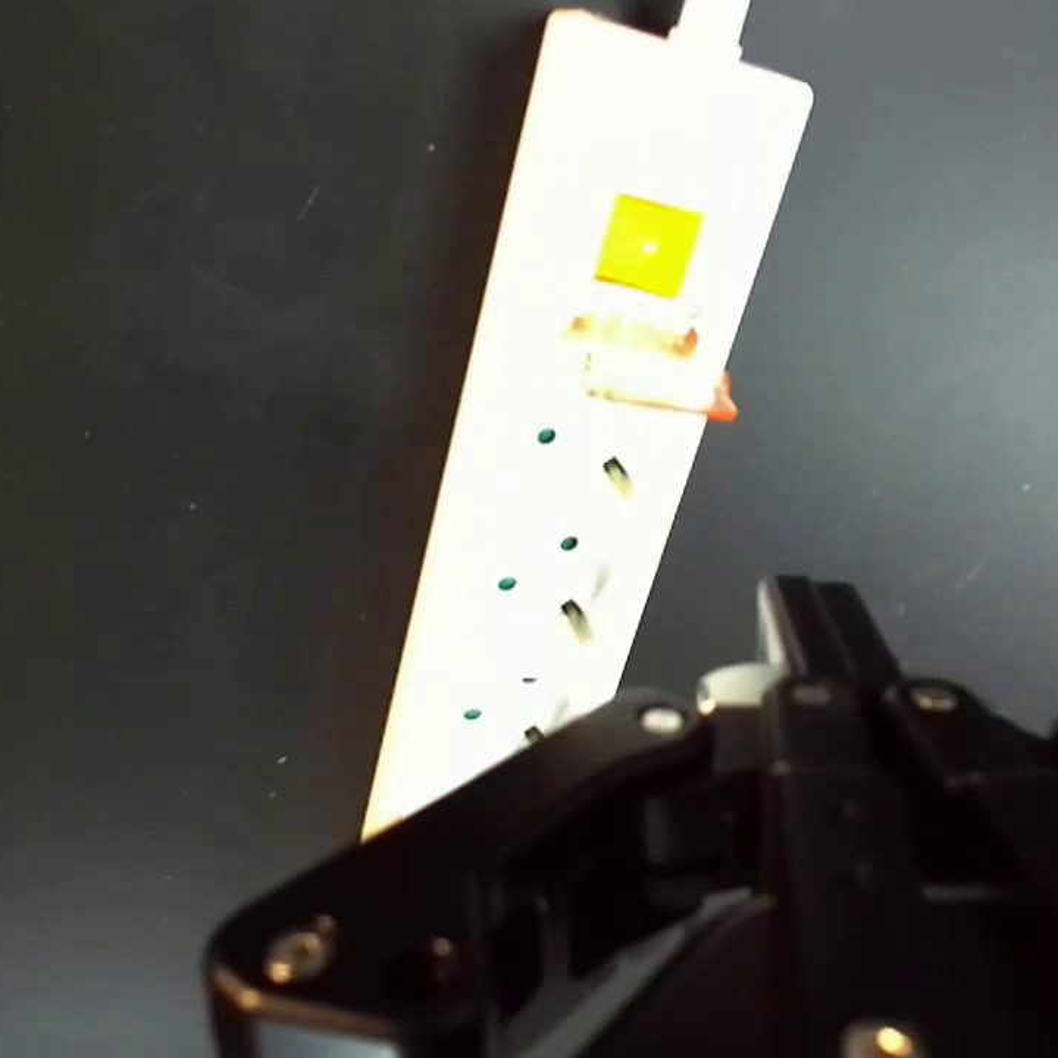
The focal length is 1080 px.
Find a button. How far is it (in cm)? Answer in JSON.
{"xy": [648, 246], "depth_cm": 22.2}
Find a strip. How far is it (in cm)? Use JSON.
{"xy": [497, 484], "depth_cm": 24.9}
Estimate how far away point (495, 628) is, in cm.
26.7
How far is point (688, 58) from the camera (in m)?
0.21
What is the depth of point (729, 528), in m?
0.32
